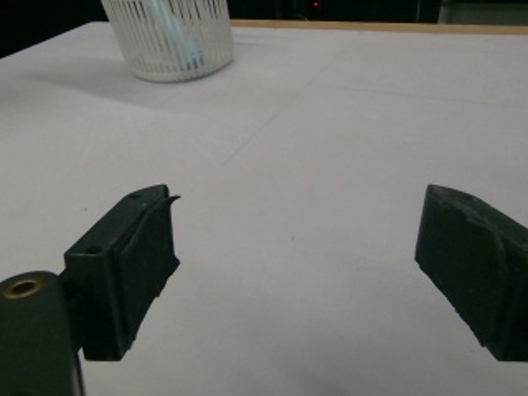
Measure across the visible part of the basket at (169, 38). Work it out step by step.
Real size ≈ 11.6 cm
Opposite edges: (117, 41), (231, 41)
Size in the image = 231 − 117 = 114 px
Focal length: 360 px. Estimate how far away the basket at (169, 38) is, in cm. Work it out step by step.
Depth = focal length × real size ÷ size in the image = 360 × 11.6 ÷ 114 = 36.6 cm
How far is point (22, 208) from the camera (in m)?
0.24
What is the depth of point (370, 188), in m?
0.21
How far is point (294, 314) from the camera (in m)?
0.16
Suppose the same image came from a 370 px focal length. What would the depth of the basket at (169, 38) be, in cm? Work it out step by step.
Depth = focal length × real size ÷ size in the image = 370 × 11.6 ÷ 114 = 37.6 cm
